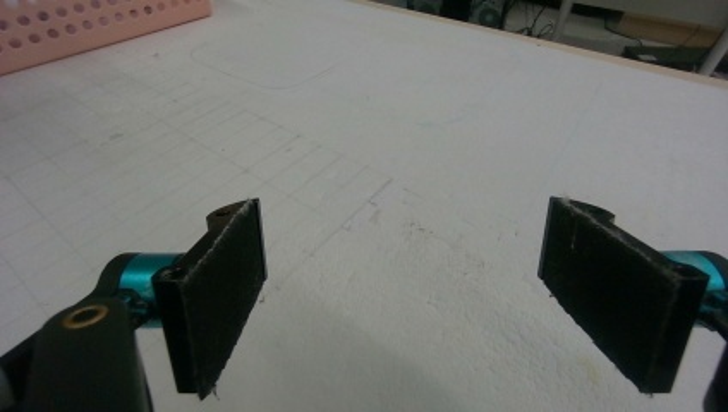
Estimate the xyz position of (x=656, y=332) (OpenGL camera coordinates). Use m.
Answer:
(0.052, -0.023, -0.066)

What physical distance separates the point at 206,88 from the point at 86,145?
0.330ft

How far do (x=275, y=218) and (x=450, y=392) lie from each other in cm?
12.1

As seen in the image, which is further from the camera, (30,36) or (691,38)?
(691,38)

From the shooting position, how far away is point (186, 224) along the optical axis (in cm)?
20.1

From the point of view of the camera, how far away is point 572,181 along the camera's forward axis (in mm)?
225

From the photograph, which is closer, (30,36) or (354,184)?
(354,184)

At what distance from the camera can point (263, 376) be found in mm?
143

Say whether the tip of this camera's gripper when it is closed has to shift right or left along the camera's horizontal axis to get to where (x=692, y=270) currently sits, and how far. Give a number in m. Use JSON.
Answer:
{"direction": "right", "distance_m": 0.048}

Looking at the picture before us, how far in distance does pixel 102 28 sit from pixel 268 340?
1.273 ft

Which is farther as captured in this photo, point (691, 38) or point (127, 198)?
point (691, 38)

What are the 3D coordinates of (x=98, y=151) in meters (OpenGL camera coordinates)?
(-0.178, 0.036, -0.250)

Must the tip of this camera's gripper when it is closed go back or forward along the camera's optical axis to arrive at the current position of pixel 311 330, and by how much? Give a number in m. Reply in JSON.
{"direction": "forward", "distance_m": 0.045}

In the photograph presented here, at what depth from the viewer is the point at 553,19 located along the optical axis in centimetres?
203.0

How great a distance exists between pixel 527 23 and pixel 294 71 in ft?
6.867

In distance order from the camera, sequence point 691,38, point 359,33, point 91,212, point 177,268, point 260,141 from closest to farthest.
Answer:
point 177,268 < point 91,212 < point 260,141 < point 359,33 < point 691,38

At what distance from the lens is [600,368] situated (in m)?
0.145

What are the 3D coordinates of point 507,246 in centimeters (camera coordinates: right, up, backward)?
(7.3, -2.1, -18.9)

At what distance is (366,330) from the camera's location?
0.515 ft

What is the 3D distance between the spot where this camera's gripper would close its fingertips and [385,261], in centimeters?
7.3

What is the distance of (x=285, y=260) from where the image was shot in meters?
0.184

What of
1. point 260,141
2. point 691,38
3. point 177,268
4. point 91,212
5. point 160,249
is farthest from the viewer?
point 691,38

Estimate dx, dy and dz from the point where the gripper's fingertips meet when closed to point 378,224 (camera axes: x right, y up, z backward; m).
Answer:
(-0.001, -0.003, -0.088)

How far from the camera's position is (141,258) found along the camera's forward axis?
75mm

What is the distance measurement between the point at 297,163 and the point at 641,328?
0.655 ft

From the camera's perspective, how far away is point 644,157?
0.242m

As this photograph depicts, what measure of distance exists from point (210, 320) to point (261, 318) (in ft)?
0.313
